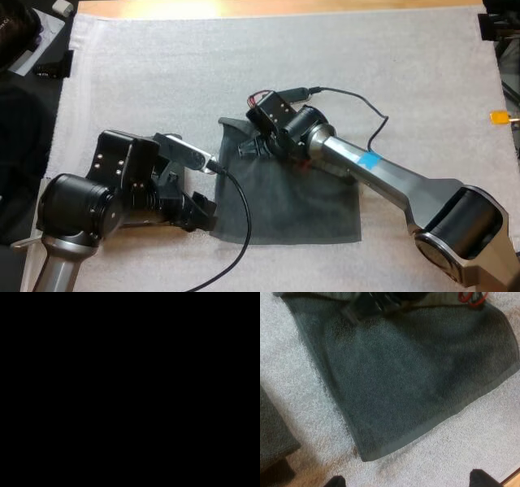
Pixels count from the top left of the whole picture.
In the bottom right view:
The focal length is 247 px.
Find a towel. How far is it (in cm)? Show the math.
Position in the image: (410, 373)
Edges: (323, 381), (470, 308)
Span in pixels = √((470 − 323)² + (381 − 308)²) = 164 px
Actual span ≈ 23.1 cm
Distance from the camera = focal length × actual span / span in pixels = 247 × 23.1 / 164 = 34.8 cm
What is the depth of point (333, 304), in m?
0.319
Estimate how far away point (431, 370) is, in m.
0.339
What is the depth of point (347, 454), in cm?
30.2
